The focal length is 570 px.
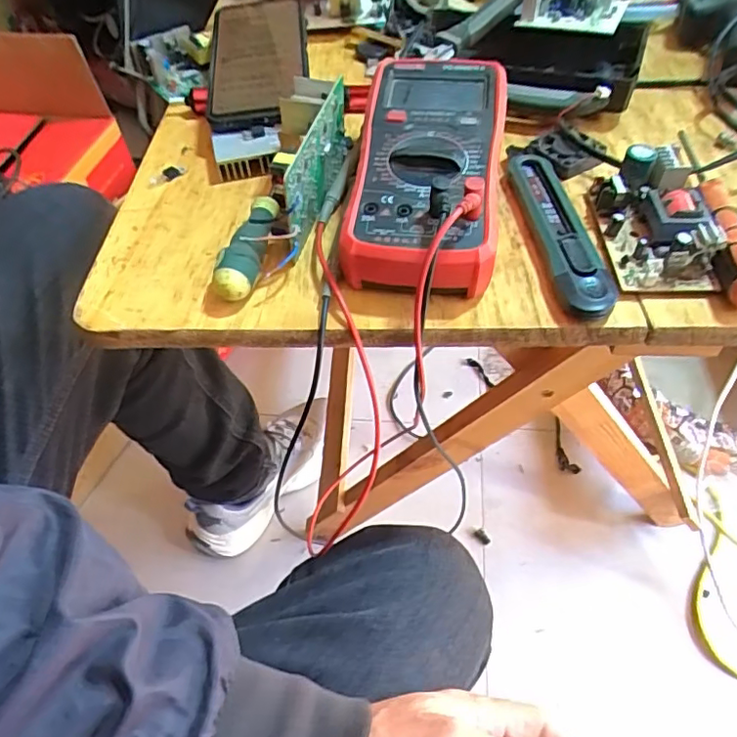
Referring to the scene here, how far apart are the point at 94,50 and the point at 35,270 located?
46.20 inches

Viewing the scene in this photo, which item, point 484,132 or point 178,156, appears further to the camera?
point 178,156

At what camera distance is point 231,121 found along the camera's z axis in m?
0.41

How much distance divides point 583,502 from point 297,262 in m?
0.65

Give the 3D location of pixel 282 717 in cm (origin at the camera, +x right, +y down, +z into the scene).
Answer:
(-4.0, 16.3, 26.5)

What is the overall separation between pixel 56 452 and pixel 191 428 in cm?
19.3

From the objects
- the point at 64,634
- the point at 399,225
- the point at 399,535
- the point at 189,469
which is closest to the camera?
the point at 64,634

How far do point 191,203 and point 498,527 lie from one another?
623mm

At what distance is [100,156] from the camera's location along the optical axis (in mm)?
1016

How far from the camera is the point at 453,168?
1.087 feet

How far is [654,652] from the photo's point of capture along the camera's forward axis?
70.3 cm

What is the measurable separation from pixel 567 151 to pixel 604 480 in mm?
584

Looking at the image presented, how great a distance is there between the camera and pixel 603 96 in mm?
411

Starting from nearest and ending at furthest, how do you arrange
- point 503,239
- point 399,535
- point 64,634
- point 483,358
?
point 64,634 → point 503,239 → point 399,535 → point 483,358

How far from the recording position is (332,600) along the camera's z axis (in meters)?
0.38

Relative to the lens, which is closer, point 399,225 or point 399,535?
point 399,225

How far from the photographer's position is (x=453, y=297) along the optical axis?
0.33 metres

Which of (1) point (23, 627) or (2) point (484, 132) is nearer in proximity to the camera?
(1) point (23, 627)

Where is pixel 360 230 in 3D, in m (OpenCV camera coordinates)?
(-0.005, -0.078, 0.320)

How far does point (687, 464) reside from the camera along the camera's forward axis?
2.689 feet

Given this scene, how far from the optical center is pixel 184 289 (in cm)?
34.6

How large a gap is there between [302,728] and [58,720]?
0.340ft

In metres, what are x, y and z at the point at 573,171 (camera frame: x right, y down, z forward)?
(0.142, -0.136, 0.395)
